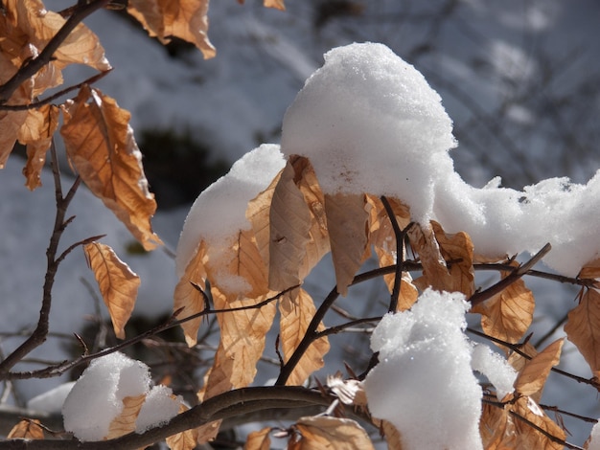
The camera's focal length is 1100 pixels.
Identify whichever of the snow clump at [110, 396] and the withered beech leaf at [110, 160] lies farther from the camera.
The snow clump.
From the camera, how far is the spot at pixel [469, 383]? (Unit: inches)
17.9 in.
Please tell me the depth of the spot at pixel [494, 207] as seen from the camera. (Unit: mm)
563 mm.
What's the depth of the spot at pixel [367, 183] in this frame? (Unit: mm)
497 mm.
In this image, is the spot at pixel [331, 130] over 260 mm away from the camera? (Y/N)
Y.
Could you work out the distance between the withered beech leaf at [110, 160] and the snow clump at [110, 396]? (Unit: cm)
15.9 cm.
